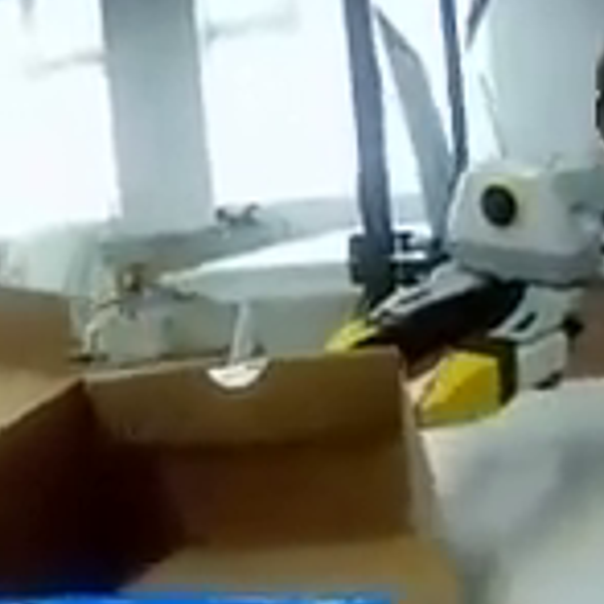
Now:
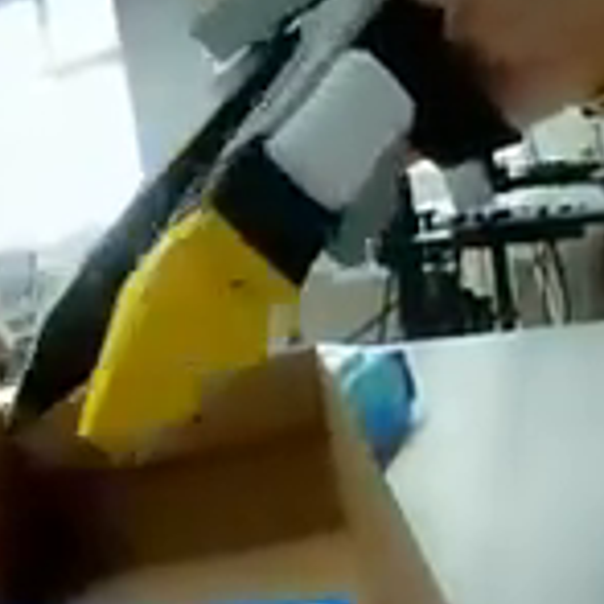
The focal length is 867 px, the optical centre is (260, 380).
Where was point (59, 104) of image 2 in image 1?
[39, 100]
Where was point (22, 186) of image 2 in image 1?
out of view
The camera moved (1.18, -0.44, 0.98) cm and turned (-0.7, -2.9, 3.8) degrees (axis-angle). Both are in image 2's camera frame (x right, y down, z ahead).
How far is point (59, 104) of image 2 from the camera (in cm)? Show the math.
Same point in image 1: (39, 100)
Lens distortion: too large to triangulate
Depth ≈ 464.9 cm
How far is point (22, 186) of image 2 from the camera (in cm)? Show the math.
Same point in image 1: out of view, so can't triangulate
Depth ≈ 480.7 cm
